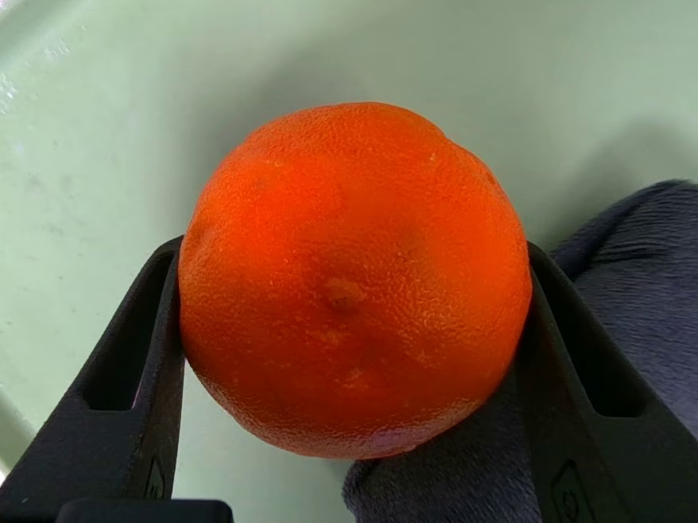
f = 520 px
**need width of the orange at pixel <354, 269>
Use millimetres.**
62 millimetres

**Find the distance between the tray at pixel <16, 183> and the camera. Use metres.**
0.157 metres

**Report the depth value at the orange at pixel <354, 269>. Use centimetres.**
8.1 centimetres

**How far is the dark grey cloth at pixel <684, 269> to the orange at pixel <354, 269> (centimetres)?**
8.1 centimetres

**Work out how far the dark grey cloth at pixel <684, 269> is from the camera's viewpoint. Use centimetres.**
11.2 centimetres

